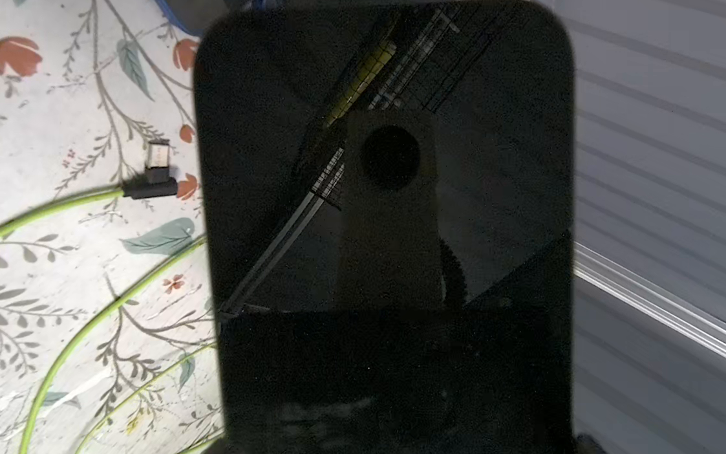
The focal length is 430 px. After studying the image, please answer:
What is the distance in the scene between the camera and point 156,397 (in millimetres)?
254

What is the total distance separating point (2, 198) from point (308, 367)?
134 mm

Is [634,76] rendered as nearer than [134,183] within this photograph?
No

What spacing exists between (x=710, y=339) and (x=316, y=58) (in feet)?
2.679

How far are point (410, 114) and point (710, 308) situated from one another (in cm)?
78.2

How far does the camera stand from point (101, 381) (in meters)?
0.219

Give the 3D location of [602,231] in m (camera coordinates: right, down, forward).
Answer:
(0.390, 0.007, 0.677)

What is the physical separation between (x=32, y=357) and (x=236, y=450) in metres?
0.151

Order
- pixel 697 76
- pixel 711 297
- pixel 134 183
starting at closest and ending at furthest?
pixel 134 183 → pixel 697 76 → pixel 711 297

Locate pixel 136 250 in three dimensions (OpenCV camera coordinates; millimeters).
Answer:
(-98, 9, 200)

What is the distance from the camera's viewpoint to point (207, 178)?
0.075 m

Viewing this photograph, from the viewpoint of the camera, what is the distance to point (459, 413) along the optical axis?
0.081m

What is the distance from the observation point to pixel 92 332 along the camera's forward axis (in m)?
0.203

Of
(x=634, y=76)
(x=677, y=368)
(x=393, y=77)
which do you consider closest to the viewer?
(x=393, y=77)

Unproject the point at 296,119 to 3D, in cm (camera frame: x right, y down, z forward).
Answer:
(-1.1, -1.7, 7.3)

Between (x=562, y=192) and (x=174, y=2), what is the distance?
0.148 meters

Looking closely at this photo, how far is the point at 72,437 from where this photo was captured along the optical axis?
221 mm

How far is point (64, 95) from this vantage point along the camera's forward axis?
0.152 meters

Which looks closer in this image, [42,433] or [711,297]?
[42,433]

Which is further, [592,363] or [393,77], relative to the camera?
[592,363]

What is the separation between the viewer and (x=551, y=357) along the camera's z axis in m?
0.079

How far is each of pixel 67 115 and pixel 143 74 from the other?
28 millimetres

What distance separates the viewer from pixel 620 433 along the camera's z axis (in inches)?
25.15
